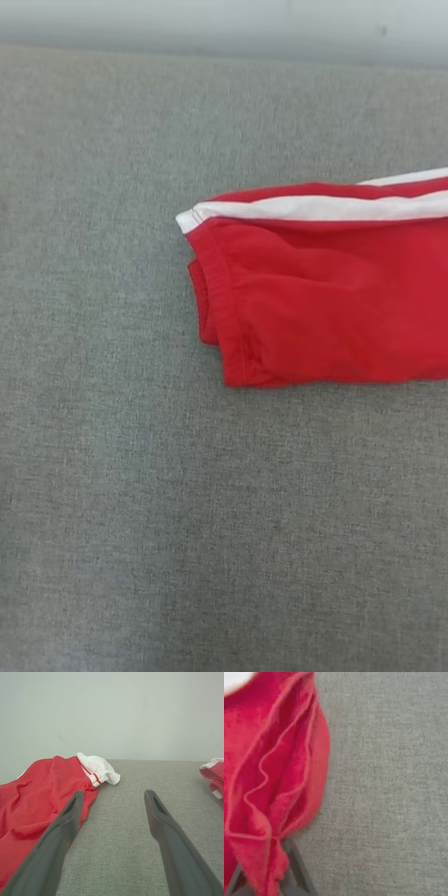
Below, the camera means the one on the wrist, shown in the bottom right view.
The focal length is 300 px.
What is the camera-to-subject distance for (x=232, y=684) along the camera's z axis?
5.64 inches

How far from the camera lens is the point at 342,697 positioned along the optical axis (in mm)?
171

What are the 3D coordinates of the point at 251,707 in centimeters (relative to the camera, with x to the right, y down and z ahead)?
(-4.1, -3.7, 14.5)

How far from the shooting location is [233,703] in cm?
14.7

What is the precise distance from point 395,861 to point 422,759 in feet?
0.171

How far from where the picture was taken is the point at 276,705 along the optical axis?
0.440ft

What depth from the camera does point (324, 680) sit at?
184mm

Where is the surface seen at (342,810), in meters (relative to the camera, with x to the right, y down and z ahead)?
(0.003, 0.011, 0.120)

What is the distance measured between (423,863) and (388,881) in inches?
0.57

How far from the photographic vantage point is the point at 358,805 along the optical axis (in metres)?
0.122

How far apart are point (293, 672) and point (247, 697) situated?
25mm

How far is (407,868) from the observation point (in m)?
0.105

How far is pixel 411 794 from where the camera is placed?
4.97 inches

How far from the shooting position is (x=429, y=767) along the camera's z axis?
0.447ft

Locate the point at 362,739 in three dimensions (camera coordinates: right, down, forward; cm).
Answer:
(1.2, -2.0, 14.8)

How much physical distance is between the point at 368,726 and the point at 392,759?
25 mm

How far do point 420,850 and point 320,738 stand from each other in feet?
0.210
